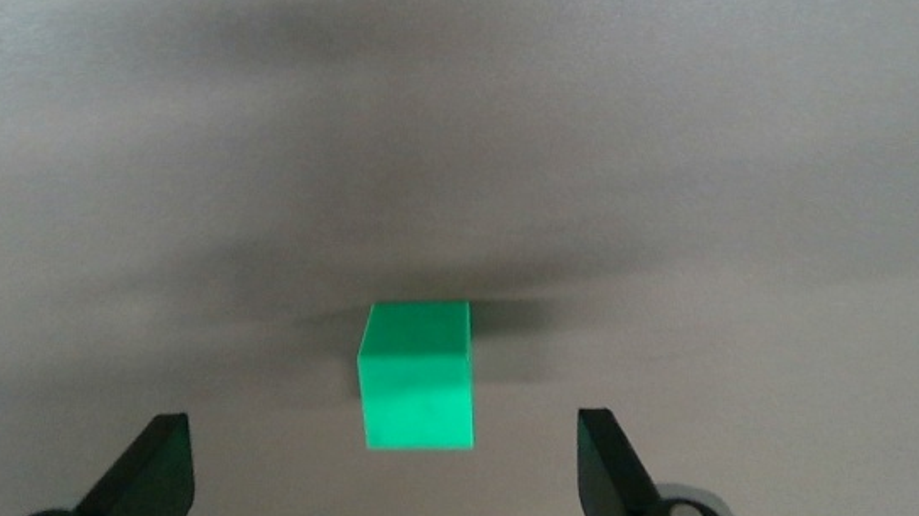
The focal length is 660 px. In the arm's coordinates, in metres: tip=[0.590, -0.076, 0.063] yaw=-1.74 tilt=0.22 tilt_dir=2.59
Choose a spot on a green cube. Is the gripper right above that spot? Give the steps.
Green cube: at (417, 378)
Where the gripper would land: (413, 280)
Error right in the picture ≈ 0.003 m
Error up in the picture ≈ -0.018 m
Picture right, in the arm's axes = (cos(yaw), sin(yaw)) = (cos(-1.74), sin(-1.74)) = (-0.168, -0.986)
Picture up, in the arm's axes = (-sin(yaw), cos(yaw)) = (0.986, -0.168)
Move = error right × picture right + error up × picture up = 0.003 × (-0.168, -0.986) + (-0.018) × (0.986, -0.168) = (-0.018, 0.000) m
New position = tip + move = (0.590, -0.076) + (-0.018, 0.000) = (0.572, -0.076) m
Length of the move = √((-0.018)² + 0.000²) = 0.018 m
Lined up (within 0.02 m)? 0.018 < 0.02, so yes
